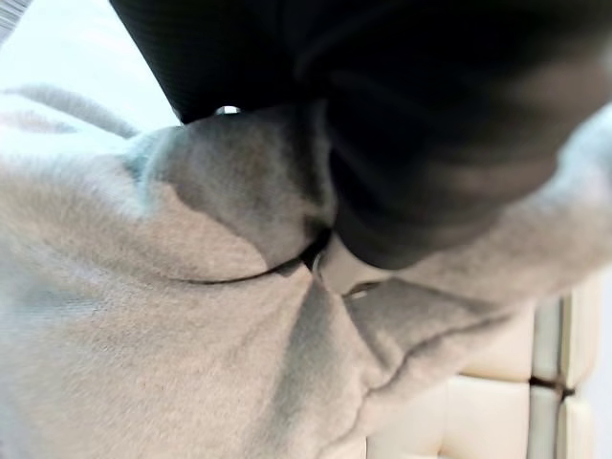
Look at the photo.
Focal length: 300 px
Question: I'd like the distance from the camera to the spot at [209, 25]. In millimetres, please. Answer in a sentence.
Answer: The spot at [209, 25] has a depth from the camera of 62mm.

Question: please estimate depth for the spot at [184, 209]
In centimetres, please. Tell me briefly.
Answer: The camera is separated from the spot at [184, 209] by 7.5cm.

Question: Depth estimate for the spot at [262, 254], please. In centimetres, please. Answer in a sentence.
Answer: Along the camera's viewing axis, the spot at [262, 254] is 8.9cm out.

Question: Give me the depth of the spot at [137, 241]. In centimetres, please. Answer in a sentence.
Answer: The range from the camera to the spot at [137, 241] is 7.6cm.

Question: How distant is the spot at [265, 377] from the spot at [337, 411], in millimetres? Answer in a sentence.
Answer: The spot at [265, 377] lies at a distance from the spot at [337, 411] of about 31mm.

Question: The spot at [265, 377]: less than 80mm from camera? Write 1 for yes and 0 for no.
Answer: 0

